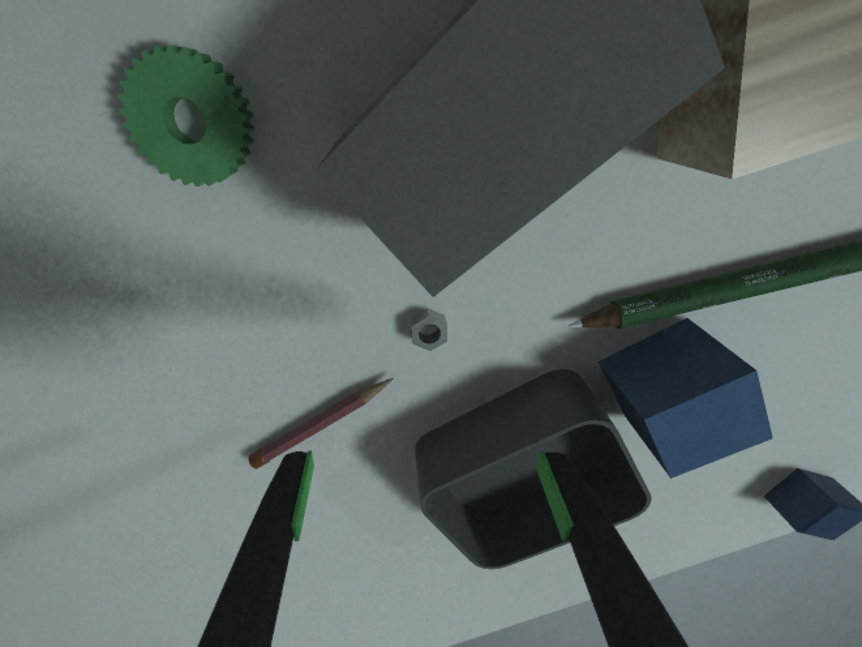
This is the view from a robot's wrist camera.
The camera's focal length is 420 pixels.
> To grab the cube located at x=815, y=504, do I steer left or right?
I'm going with right.
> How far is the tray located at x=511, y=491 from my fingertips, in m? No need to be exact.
I estimate 0.16 m.
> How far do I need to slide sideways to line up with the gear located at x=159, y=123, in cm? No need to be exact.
Maybe 9 cm to the left.
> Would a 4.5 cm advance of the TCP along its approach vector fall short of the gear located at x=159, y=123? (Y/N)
Y.
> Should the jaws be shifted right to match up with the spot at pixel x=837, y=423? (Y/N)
Y.
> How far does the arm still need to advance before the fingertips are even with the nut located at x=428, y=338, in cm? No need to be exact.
About 8 cm along the axis.
